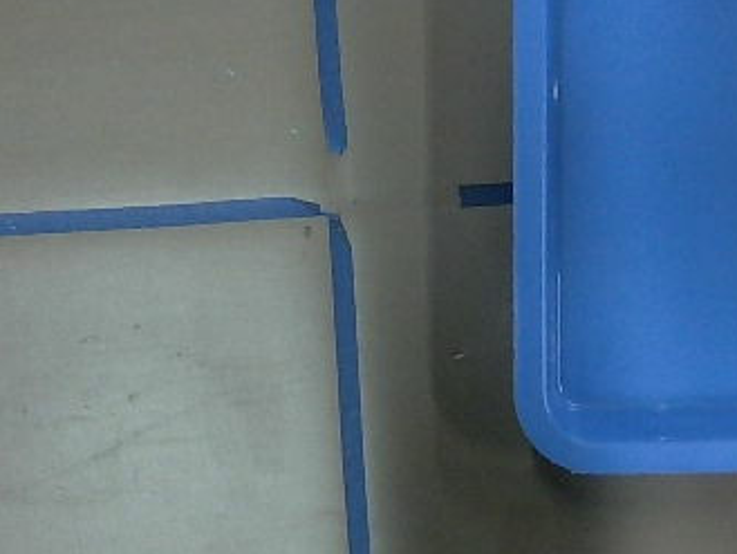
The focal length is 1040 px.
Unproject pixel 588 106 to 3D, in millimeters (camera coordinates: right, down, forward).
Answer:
(101, -79, 473)

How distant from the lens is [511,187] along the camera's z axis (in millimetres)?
479

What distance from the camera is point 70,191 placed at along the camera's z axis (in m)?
0.481

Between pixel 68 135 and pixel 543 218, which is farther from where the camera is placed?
pixel 68 135

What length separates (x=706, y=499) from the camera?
1.621ft

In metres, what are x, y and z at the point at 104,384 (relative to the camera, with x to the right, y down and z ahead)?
(-0.123, 0.050, 0.491)

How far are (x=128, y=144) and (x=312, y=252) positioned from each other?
9.8 cm

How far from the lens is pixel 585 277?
48.2cm

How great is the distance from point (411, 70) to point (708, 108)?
13.9 centimetres

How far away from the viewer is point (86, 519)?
1.632 feet

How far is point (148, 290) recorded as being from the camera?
486 millimetres

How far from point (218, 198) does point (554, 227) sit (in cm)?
15.6

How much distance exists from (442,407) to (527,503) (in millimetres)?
62

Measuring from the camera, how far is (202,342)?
0.488 metres

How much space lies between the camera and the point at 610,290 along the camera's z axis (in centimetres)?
48.3

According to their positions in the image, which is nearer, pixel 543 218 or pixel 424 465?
pixel 543 218

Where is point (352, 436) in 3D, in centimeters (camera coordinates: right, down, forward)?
(-0.7, 7.5, 49.3)

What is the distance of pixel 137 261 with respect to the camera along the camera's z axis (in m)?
0.484

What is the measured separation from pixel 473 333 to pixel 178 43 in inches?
7.51

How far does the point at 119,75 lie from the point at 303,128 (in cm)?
8.7
